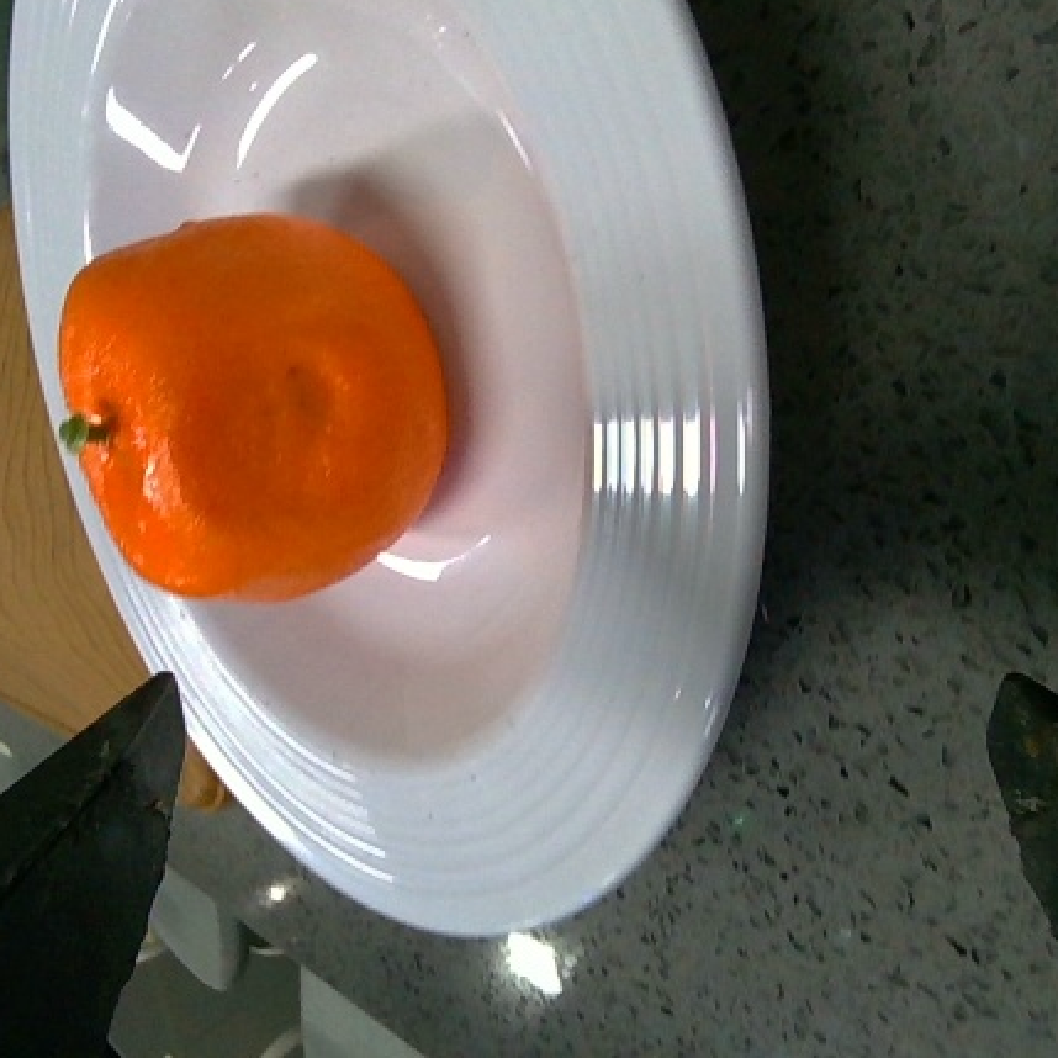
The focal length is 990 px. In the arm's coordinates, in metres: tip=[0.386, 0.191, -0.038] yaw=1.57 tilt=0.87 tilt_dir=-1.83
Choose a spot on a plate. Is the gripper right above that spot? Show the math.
Plate: at (681, 469)
Spot straight below the gripper: (718, 622)
Offset right in the picture ~ -0.008 m
Offset up in the picture ~ 0.018 m
Picture right, in the arm's axes = (cos(yaw), sin(yaw)) = (cos(1.57), sin(1.57)) = (0.001, 1.000)
Picture up, in the arm's axes = (-sin(yaw), cos(yaw)) = (-1.000, 0.001)
Move = offset right * picture right + offset up * picture up = -0.008 * (0.001, 1.000) + 0.018 * (-1.000, 0.001) = (-0.018, -0.008) m
Goal = tip + move = (0.386, 0.191) + (-0.018, -0.008) = (0.368, 0.183) m
Distance to move = sqrt((-0.018)**2 + (-0.008)**2) = 0.01970 m
Lined up (within 0.02 m)? 0.01970 < 0.02, so yes
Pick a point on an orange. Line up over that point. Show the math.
Orange: at (257, 403)
Spot straight below the gripper: (718, 622)
Offset right in the picture ~ -0.078 m
Offset up in the picture ~ 0.014 m
Picture right, in the arm's axes = (cos(yaw), sin(yaw)) = (cos(1.57), sin(1.57)) = (0.001, 1.000)
Picture up, in the arm's axes = (-sin(yaw), cos(yaw)) = (-1.000, 0.001)
Move = offset right * picture right + offset up * picture up = -0.078 * (0.001, 1.000) + 0.014 * (-1.000, 0.001) = (-0.014, -0.078) m
Goal = tip + move = (0.386, 0.191) + (-0.014, -0.078) = (0.372, 0.113) m
Distance to move = sqrt((-0.014)**2 + (-0.078)**2) = 0.079 m
Already lined up (within 0.02 m)? 0.079 >= 0.02, so no
